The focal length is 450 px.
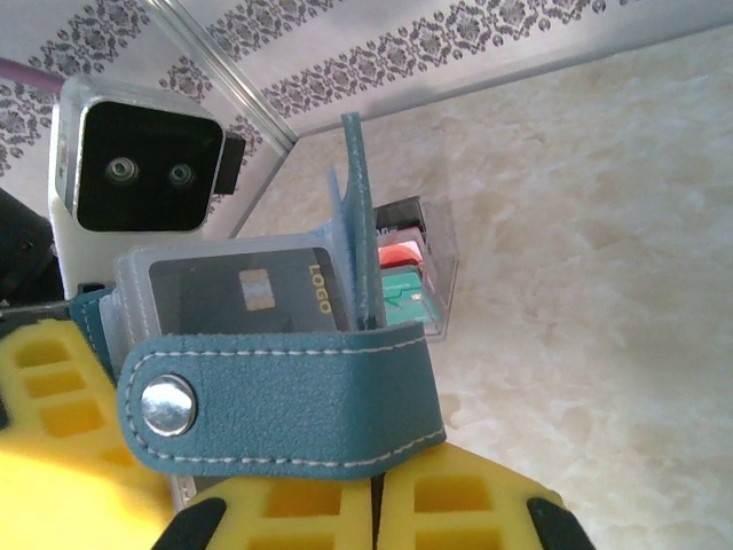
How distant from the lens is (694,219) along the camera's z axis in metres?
0.34

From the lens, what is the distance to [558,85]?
1.690 feet

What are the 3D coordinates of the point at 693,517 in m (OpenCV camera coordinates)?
(0.177, 0.129, 0.242)

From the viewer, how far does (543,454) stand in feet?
1.00

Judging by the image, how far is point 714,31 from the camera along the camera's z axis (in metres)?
0.43

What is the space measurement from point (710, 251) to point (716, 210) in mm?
37

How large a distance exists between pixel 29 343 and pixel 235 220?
0.79m

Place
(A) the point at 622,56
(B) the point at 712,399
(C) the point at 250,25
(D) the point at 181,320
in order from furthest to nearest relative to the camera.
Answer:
(C) the point at 250,25 > (A) the point at 622,56 > (B) the point at 712,399 > (D) the point at 181,320

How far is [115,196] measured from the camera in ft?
0.48

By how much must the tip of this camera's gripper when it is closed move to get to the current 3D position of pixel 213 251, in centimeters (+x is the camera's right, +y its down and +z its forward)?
(-3.7, -4.2, 1.4)

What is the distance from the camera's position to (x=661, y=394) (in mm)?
283

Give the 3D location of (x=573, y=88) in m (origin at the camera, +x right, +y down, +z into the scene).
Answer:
(0.230, -0.212, 0.497)

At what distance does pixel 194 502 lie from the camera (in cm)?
6.3

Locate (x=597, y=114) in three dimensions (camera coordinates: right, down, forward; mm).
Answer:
(234, -169, 454)

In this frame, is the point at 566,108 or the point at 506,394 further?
the point at 566,108

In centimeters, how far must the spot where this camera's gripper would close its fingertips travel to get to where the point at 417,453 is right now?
2.1

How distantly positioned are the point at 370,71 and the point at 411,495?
72.3cm

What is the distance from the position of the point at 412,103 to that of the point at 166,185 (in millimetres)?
619

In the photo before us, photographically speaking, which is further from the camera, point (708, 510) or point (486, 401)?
point (486, 401)

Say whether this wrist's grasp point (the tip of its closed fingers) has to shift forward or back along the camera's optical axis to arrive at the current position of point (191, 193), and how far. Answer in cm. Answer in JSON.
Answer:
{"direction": "forward", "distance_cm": 6.7}

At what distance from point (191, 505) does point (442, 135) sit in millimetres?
592

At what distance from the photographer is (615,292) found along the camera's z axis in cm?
33.9

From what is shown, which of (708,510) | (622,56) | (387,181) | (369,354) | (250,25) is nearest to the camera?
(369,354)

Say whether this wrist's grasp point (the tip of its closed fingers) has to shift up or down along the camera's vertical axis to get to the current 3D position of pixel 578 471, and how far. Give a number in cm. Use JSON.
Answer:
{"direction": "down", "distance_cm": 8.7}

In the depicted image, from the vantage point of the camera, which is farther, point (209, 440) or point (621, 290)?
point (621, 290)

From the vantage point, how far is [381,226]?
44.8 cm

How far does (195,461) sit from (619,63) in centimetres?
56.8
